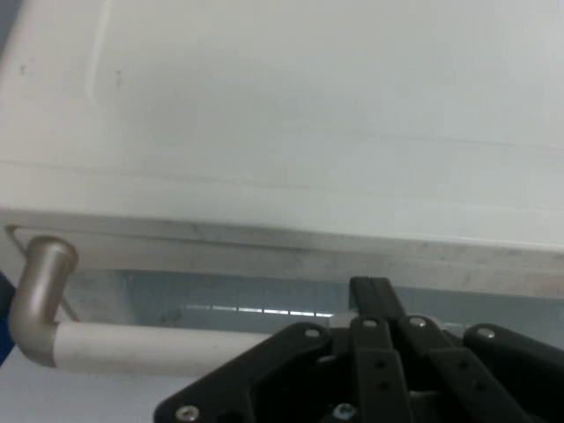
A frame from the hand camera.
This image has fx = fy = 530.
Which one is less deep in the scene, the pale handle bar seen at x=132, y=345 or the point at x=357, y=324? point at x=357, y=324
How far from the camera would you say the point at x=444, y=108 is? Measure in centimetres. 25.6
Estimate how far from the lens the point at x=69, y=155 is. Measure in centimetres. 22.8
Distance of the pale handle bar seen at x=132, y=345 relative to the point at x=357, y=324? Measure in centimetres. 11.1
